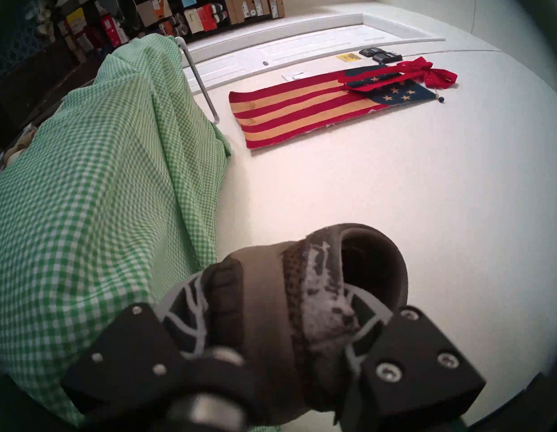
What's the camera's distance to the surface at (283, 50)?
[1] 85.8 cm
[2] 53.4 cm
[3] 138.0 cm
[3]
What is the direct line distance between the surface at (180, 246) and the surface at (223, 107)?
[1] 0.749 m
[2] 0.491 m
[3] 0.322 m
[1]
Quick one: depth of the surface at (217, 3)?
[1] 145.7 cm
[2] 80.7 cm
[1]
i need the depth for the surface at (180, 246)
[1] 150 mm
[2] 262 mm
[2]
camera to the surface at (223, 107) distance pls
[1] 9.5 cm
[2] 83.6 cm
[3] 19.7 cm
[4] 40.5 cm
[2]
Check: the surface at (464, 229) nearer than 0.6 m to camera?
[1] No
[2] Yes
[2]
